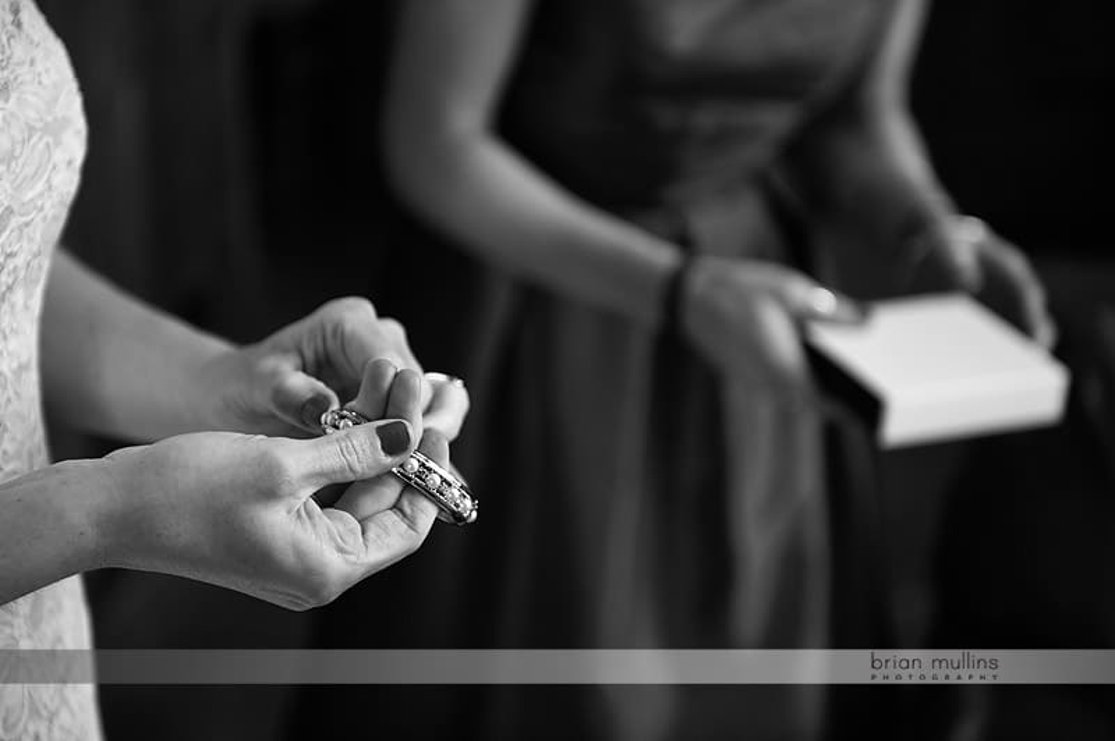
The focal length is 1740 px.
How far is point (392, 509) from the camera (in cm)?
81.9
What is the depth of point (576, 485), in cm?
149.7
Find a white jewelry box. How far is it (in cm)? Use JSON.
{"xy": [940, 369], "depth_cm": 127.0}
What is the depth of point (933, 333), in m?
1.356
